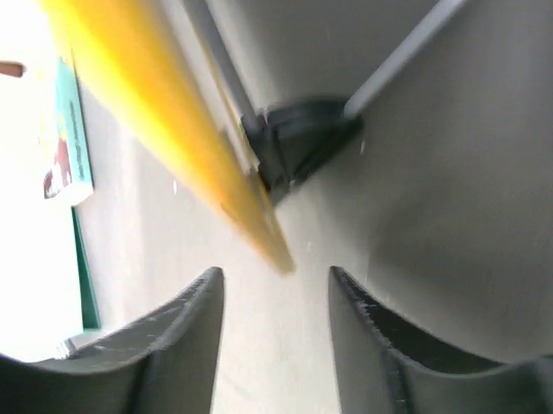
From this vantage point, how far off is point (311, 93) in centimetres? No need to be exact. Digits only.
16
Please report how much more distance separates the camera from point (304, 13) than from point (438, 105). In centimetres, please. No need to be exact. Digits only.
4
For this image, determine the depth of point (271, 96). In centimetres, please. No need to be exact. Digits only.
18
